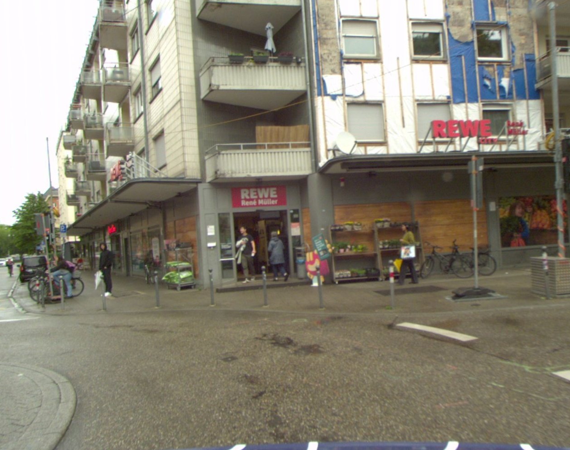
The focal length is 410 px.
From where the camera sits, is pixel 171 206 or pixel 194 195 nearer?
pixel 194 195

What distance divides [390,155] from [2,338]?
37.2 feet

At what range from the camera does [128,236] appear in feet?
77.3

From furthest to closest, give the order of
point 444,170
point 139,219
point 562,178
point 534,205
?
point 139,219 > point 534,205 > point 444,170 > point 562,178

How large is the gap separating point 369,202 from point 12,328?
10224 mm

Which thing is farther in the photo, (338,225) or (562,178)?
(338,225)

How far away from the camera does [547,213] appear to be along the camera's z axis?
13809 mm

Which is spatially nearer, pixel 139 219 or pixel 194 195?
pixel 194 195

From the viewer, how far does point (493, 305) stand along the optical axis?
8135mm

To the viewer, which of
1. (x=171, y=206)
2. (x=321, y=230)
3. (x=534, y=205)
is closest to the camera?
(x=321, y=230)

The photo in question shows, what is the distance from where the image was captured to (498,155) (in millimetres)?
13765

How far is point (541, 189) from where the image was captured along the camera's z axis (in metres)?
13.8

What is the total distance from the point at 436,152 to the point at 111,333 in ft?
30.8

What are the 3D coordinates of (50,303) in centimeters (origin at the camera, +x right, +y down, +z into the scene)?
(-755, 257, 1402)

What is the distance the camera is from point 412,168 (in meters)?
11.5

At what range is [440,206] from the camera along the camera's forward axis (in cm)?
1338

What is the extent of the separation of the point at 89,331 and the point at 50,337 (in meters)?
0.72

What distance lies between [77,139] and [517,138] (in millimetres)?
37729

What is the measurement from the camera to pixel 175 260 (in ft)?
53.3

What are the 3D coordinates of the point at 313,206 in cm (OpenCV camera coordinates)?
(96, -56, 1308)

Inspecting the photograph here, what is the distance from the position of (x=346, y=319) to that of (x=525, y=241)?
8.94m

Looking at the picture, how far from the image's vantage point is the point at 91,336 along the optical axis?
8568 millimetres

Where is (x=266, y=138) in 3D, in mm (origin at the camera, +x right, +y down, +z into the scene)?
(-531, -2710, 13151)
